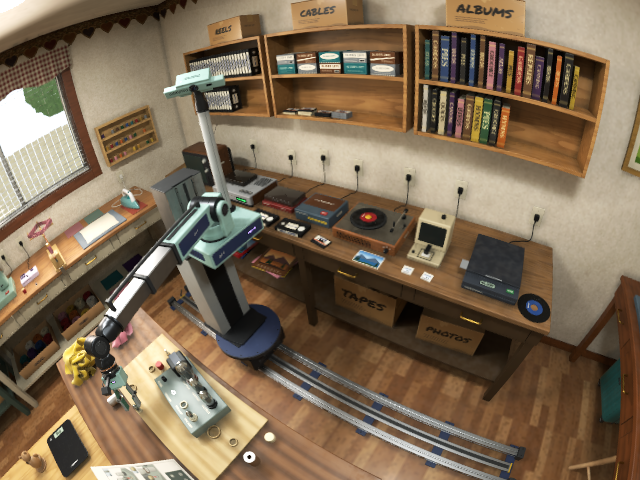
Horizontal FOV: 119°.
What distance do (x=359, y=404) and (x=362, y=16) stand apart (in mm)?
2168

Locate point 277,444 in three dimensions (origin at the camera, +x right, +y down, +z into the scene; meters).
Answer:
(-0.124, 0.598, 0.759)

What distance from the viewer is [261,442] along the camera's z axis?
0.77 m

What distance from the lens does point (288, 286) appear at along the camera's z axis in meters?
2.23

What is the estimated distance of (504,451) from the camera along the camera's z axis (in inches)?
48.18

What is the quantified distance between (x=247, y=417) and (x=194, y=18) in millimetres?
2718

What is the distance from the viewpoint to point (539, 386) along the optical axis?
1.52 metres

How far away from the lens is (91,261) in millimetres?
1806

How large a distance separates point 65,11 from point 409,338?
10.260ft

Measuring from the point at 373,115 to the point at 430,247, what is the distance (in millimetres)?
807

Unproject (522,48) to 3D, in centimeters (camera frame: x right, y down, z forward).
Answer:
(82.1, -77.7, 89.0)

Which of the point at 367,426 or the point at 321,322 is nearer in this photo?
the point at 367,426

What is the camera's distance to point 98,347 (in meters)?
0.70

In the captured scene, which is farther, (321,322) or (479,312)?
(321,322)

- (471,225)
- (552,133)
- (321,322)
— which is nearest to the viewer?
(552,133)

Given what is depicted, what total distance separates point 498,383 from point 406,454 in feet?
2.12

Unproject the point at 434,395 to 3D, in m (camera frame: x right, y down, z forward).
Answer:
(0.702, 0.953, 1.636)

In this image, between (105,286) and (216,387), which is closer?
(216,387)

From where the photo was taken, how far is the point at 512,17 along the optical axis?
0.83m

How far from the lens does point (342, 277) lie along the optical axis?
1862mm

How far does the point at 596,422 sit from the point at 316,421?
1.88 metres

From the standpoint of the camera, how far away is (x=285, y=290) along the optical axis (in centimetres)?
219.5

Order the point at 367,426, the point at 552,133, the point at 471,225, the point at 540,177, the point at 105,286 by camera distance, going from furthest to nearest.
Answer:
the point at 105,286, the point at 471,225, the point at 367,426, the point at 540,177, the point at 552,133
